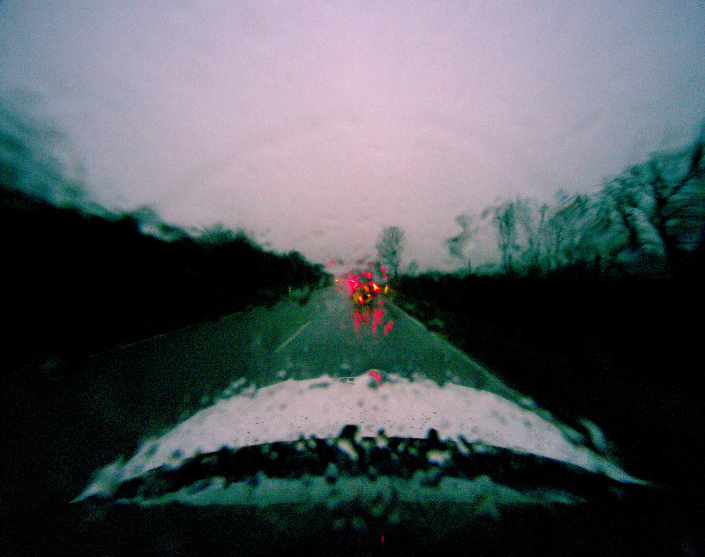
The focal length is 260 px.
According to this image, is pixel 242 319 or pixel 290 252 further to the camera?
pixel 290 252

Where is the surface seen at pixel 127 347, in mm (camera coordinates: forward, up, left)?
(6392, -1680, 5574)

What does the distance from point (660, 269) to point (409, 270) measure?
33.5 m

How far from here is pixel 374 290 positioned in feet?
53.5

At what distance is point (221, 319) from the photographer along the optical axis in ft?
35.3

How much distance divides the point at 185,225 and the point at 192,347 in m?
15.9

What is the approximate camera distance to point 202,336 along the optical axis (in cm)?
741

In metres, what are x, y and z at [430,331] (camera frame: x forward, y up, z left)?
(7.57, -1.55, -2.11)

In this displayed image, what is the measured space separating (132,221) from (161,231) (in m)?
1.40

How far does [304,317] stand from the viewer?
10506mm

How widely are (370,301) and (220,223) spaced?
1693cm

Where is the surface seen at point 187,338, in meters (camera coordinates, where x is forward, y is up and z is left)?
(7.07, -1.64, 4.56)

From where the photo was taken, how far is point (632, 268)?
33374mm

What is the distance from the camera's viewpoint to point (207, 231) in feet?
79.5

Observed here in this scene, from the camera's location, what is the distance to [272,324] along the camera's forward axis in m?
9.15

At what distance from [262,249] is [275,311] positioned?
1708 centimetres

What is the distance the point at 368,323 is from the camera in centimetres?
1619

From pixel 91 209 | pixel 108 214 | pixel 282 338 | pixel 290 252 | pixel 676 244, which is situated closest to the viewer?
pixel 282 338

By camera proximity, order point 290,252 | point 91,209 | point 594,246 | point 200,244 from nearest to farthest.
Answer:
point 91,209 < point 200,244 < point 594,246 < point 290,252

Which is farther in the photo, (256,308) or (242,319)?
(256,308)

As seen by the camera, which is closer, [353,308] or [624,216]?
[353,308]

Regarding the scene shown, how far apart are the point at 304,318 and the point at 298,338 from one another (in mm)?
3100

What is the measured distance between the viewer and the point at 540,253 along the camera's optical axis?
171ft
